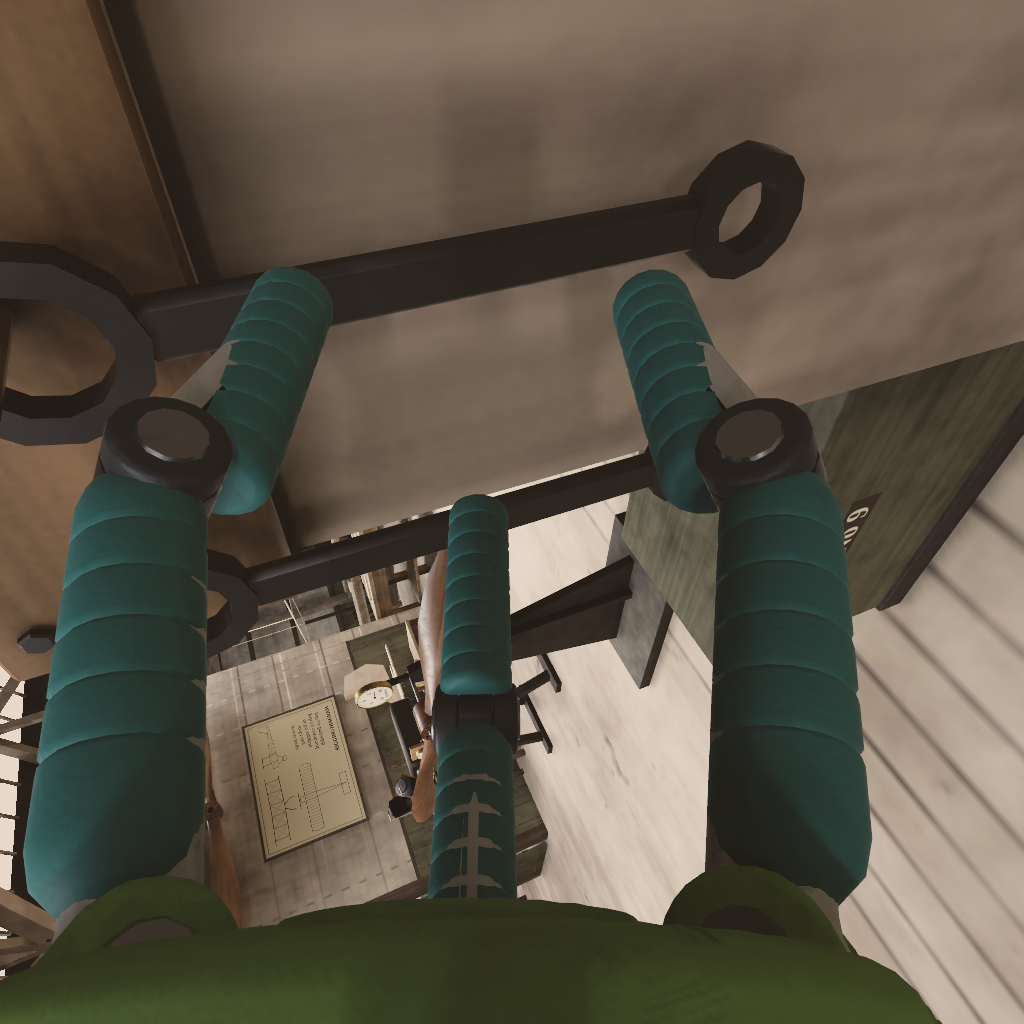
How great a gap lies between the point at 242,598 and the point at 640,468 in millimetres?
127

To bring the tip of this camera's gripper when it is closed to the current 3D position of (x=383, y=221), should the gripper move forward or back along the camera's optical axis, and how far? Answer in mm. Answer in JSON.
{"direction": "forward", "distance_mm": 48}

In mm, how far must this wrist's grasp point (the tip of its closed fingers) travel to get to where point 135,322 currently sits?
69

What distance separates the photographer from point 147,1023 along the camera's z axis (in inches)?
1.34

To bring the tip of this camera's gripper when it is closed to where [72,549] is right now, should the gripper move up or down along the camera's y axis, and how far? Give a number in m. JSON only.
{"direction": "down", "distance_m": 0.022}

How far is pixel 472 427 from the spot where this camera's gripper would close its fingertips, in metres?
0.110

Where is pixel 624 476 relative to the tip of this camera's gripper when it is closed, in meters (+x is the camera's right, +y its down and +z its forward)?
(0.044, 0.006, 0.093)

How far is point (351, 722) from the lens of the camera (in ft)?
23.917

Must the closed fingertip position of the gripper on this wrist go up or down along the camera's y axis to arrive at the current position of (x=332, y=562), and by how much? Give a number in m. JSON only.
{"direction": "down", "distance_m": 0.032}

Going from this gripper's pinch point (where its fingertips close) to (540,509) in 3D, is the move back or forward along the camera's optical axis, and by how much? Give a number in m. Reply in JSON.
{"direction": "forward", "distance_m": 0.087}

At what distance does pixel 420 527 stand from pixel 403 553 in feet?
0.033

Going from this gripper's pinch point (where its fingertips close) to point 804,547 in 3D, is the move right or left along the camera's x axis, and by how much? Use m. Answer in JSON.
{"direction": "right", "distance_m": 0.038}

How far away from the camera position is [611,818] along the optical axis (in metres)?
4.506

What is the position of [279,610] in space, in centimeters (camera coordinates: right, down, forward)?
(-612.3, 259.4, 1788.6)

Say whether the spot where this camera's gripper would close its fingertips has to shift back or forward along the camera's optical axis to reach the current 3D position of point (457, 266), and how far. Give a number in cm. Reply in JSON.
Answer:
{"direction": "forward", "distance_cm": 2.3}

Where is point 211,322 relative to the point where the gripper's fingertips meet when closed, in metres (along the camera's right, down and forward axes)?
(-0.054, -0.021, 0.010)

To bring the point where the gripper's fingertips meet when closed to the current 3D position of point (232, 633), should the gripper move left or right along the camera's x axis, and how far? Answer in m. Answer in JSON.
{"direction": "left", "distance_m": 0.074}

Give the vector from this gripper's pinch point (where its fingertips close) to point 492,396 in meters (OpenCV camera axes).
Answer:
(0.000, -0.021, 0.103)

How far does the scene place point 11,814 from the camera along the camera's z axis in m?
10.284
